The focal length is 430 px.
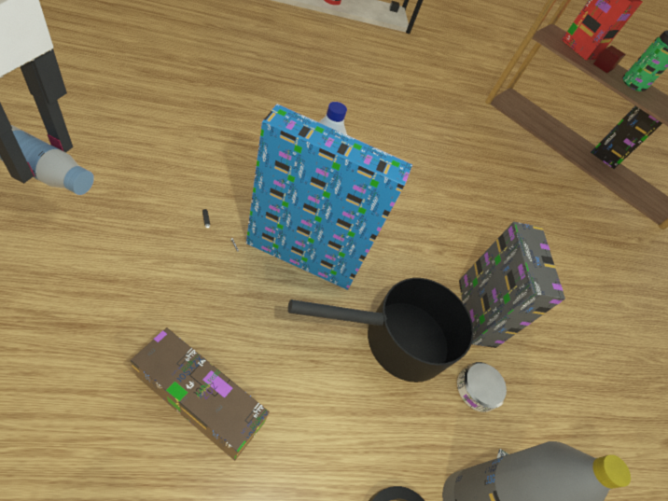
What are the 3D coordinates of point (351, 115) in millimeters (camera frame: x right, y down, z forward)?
(48, -376, 1197)

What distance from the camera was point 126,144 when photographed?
93.7 centimetres

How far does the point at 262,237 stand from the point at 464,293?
0.440 metres

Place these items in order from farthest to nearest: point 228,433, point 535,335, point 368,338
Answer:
point 535,335 > point 368,338 > point 228,433

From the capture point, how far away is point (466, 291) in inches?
35.44

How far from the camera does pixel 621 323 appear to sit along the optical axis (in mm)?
992

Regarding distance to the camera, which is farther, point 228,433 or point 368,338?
point 368,338

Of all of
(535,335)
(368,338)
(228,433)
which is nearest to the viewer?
(228,433)

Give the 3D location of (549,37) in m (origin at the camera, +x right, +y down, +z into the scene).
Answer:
(0.620, -0.613, 1.253)

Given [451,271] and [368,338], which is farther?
[451,271]

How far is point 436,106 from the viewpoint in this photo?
4.351 feet

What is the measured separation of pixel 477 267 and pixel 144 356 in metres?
0.639

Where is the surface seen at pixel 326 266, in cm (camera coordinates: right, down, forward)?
(-1.5, 3.1, 82.5)

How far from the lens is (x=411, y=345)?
32.14 inches

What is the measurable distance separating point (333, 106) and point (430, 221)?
45.2cm

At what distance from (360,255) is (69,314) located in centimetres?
49.9

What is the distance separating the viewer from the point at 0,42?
1.158ft

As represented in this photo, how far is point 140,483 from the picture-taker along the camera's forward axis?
0.586 metres

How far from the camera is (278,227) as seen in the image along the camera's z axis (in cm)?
78.8

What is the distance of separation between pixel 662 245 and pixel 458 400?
85.5cm

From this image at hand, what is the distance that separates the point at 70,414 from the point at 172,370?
16.3 centimetres

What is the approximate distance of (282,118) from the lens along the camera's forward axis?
0.638 m
